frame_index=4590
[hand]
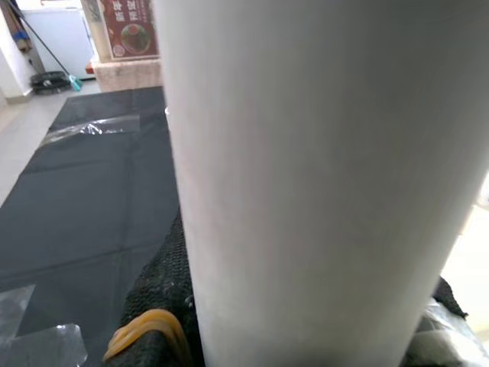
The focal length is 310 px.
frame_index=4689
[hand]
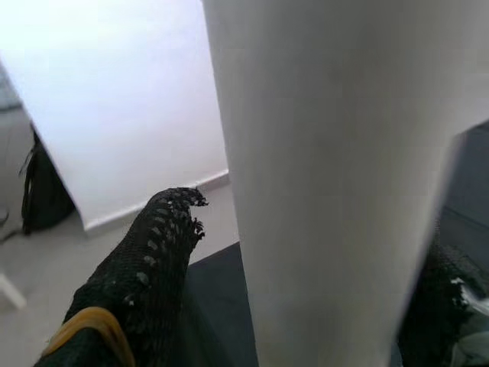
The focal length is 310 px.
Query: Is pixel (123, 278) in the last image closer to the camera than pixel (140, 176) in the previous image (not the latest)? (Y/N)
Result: Y
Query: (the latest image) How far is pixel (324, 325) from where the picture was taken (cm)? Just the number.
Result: 6.1
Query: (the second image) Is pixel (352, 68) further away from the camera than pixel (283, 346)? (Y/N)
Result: N
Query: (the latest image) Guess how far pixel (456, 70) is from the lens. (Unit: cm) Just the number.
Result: 4.1
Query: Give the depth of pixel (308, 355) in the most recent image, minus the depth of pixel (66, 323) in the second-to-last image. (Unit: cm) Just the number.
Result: -15.6
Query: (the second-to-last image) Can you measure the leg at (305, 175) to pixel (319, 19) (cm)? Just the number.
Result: 2.0
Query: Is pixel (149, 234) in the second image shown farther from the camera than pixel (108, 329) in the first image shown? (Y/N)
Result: N
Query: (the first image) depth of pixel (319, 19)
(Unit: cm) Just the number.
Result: 3.6
